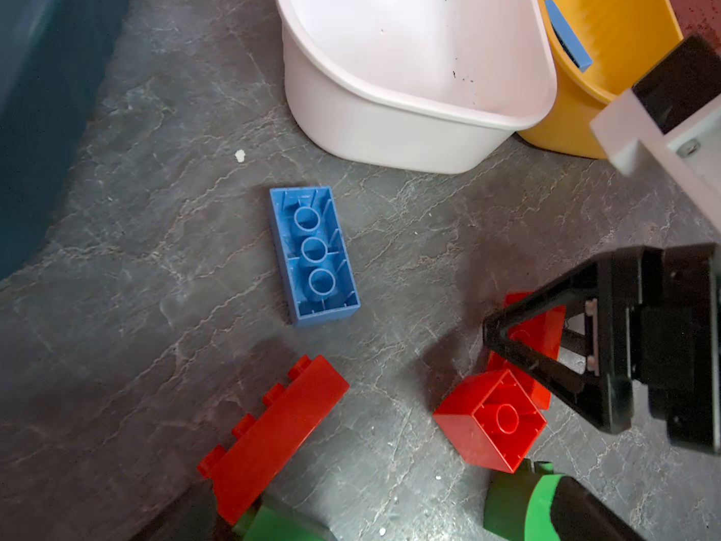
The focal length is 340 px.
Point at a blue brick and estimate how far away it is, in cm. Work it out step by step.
Pixel: (311, 248)
Opposite edges: (297, 187), (328, 320)
Apparent span = √((328 - 297)² + (320 - 187)²) = 137 px
Actual span ≈ 6.6 cm
Distance = focal length × actual span / apparent span = 340 × 6.6 / 137 = 16.4 cm
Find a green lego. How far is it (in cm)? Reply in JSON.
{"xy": [521, 492], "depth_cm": 17.3}
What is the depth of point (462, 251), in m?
0.232
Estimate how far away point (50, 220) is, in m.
0.149
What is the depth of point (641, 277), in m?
0.125
